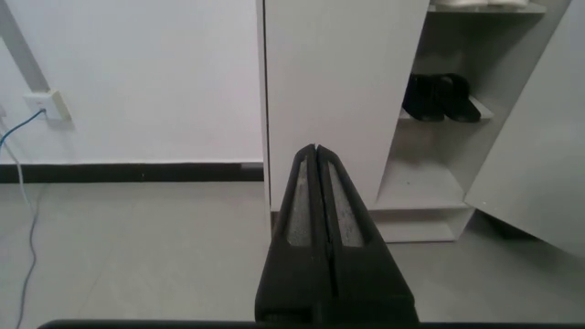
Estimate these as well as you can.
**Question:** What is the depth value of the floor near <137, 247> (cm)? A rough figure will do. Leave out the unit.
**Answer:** 77

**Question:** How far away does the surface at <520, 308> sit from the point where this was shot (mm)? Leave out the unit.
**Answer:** 676

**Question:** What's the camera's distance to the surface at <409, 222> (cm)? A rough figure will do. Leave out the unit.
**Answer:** 81

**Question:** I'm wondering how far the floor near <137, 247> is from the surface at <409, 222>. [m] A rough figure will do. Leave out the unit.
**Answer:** 0.72

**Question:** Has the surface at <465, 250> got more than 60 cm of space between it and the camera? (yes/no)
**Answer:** Yes.

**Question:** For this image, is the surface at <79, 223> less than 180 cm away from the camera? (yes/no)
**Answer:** Yes.

